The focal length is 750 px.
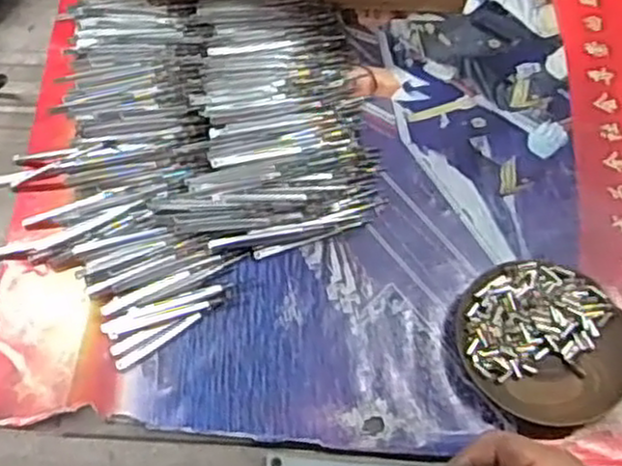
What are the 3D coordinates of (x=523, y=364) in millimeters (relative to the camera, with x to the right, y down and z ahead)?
(143, 90, 531)

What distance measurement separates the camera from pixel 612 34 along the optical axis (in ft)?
2.203

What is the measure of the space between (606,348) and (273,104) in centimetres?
29.5

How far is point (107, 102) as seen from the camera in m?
0.554

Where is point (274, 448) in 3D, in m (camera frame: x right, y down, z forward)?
(-0.026, 0.143, 0.496)

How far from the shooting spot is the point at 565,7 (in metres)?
0.680

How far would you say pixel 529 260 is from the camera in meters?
0.563

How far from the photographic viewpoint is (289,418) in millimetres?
504

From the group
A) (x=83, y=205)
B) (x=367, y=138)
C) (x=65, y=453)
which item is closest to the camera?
(x=65, y=453)

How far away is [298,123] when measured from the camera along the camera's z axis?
579 millimetres

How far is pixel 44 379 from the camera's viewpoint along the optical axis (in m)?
0.497

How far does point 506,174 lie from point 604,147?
0.287ft

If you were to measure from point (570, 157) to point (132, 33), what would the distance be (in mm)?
360

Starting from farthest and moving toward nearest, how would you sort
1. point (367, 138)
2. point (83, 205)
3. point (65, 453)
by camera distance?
point (367, 138) → point (83, 205) → point (65, 453)

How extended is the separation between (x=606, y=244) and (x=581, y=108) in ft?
0.402

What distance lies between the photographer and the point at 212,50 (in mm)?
597

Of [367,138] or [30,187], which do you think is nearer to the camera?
[30,187]

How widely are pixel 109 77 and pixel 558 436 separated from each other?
409mm

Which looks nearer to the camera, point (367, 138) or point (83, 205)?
point (83, 205)

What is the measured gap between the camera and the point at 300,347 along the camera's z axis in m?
0.529

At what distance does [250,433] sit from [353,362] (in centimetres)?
8.9

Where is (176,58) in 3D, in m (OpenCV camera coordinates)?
(-0.109, -0.140, 0.585)

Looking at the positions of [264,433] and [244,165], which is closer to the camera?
[264,433]
